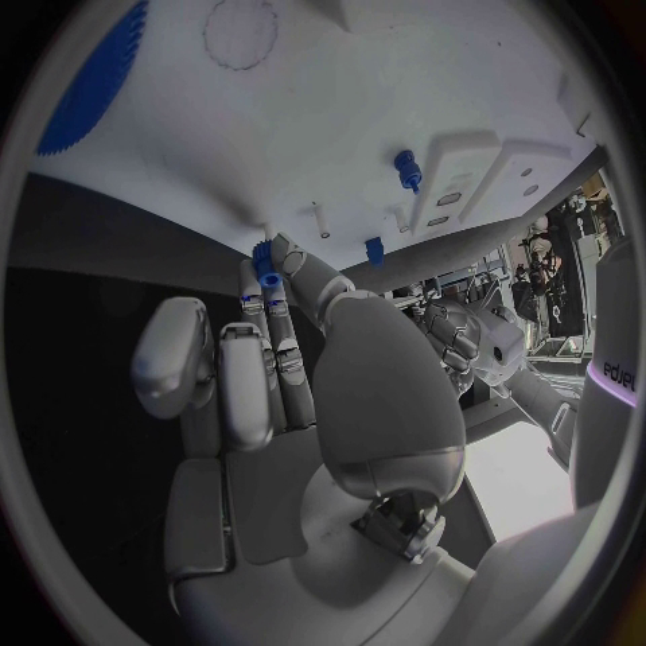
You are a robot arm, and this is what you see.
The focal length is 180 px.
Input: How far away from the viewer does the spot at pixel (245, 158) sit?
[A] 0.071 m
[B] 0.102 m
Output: A
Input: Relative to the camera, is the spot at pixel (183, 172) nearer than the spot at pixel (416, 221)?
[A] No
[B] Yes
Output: B
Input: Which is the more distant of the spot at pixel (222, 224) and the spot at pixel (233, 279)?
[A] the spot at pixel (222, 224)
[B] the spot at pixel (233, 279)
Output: B
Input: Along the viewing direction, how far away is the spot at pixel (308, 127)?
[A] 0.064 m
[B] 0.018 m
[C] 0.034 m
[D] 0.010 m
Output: A
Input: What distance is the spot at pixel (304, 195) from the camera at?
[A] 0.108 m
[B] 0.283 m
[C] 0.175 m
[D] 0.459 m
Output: A
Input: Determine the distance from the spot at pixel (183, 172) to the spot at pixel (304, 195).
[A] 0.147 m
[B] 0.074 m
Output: B
